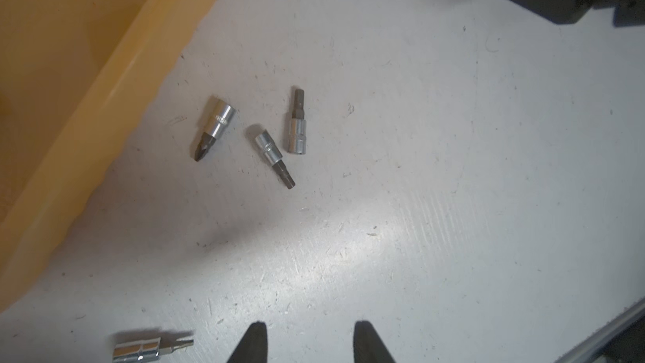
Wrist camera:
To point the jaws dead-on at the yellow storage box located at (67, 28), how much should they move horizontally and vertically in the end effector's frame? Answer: left by 10.8 centimeters, then up by 8.8 centimeters
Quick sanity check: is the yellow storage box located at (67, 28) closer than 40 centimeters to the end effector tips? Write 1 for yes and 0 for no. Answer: 1
